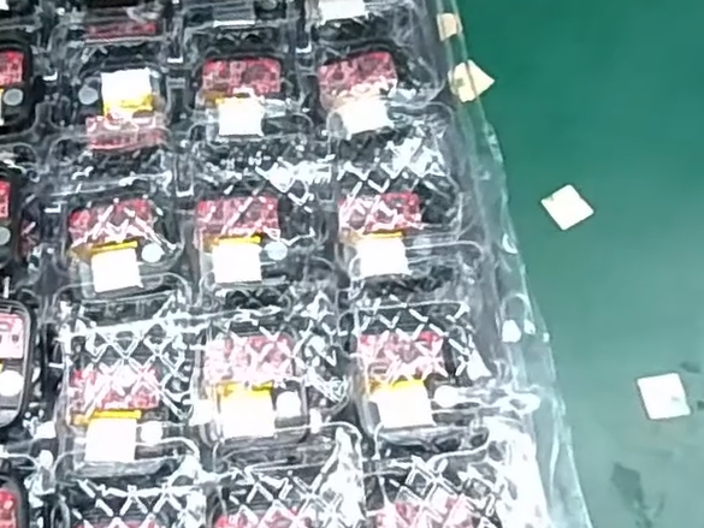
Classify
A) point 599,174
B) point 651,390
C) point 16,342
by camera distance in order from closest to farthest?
point 16,342 → point 651,390 → point 599,174

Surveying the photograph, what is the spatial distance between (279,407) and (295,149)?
0.095 metres

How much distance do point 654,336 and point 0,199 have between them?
253 mm

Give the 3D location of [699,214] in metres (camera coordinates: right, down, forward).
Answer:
(0.139, -0.020, 0.333)

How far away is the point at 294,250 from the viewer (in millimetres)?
260

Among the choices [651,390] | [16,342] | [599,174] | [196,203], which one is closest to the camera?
[16,342]

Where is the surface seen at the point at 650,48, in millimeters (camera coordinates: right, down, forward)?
(129, -95, 358)

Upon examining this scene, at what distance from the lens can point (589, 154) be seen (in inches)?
13.21

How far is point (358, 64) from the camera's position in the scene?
29.1 cm

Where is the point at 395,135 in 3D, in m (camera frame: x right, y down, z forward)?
(0.014, -0.046, 0.273)

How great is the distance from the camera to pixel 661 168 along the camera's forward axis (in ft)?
1.104

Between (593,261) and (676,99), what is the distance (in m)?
0.089

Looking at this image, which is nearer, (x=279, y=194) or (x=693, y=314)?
(x=279, y=194)

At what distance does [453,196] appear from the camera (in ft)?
0.881

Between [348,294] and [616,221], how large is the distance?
13.3cm

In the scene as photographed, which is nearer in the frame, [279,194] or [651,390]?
[279,194]

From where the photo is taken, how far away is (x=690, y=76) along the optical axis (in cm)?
35.5

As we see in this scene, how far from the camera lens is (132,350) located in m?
0.236

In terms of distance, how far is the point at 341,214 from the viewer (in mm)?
264

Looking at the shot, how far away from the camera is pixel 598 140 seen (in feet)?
1.113

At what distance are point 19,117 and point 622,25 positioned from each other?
0.269 m

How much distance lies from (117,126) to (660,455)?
0.235 m

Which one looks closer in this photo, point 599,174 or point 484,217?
point 484,217
